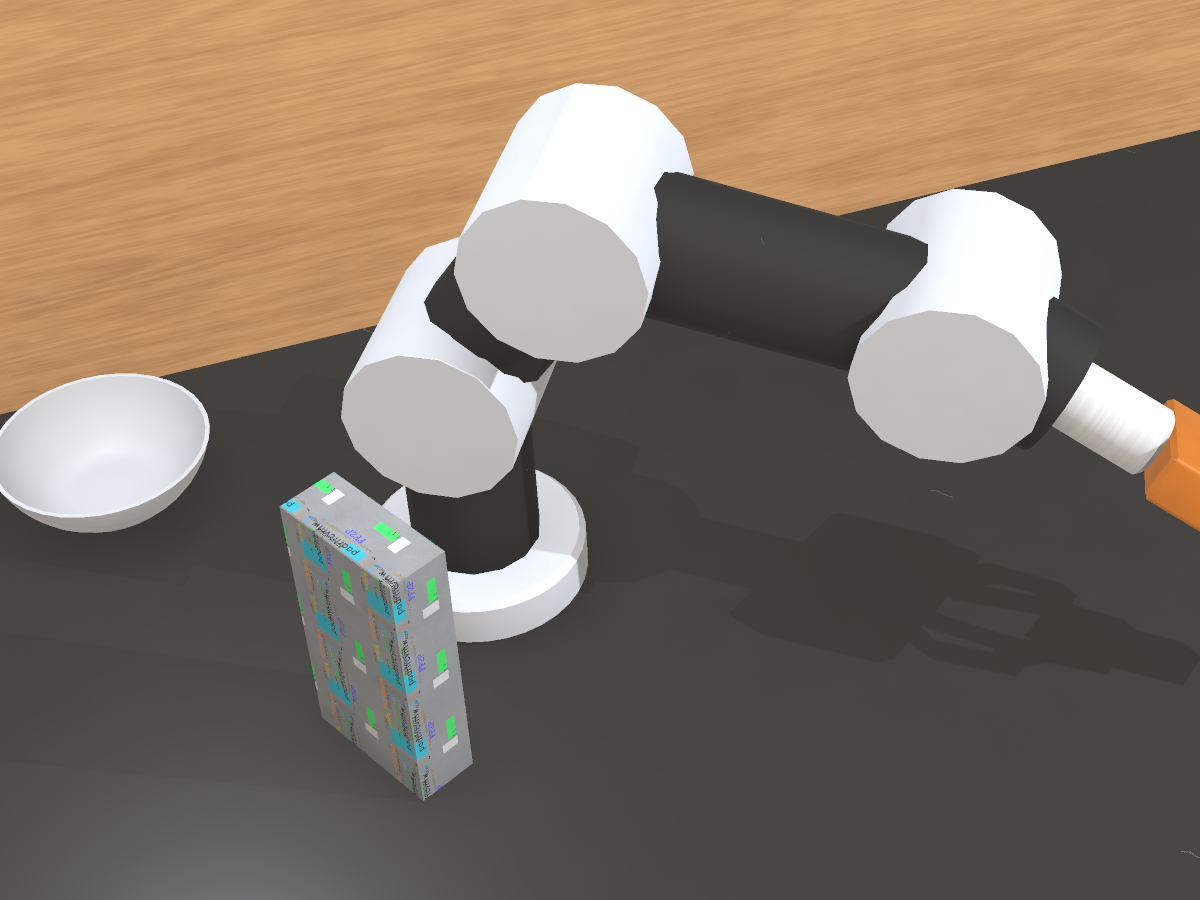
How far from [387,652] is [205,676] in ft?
0.671

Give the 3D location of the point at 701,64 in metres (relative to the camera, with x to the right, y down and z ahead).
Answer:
(0.081, -0.307, 1.615)

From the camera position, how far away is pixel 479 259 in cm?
108.3

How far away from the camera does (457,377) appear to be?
1.144 meters

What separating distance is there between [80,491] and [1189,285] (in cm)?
82.6

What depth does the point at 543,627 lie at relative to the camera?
1.287m

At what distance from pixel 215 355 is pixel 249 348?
0.028 meters

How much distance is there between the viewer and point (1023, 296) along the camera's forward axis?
110.4 centimetres

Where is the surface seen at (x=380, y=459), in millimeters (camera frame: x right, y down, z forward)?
(-130, 6, 1202)

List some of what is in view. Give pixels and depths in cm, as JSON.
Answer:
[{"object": "box", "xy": [379, 633], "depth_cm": 110.8}]

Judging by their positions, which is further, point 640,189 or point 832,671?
point 832,671

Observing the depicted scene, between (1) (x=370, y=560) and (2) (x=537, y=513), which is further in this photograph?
(2) (x=537, y=513)

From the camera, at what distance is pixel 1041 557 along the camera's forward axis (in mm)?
1314

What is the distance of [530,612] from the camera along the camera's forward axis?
127.1 centimetres

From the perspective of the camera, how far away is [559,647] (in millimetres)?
1273

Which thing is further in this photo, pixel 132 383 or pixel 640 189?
pixel 132 383

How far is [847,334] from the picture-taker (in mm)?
1111

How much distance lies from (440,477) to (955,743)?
34.4cm
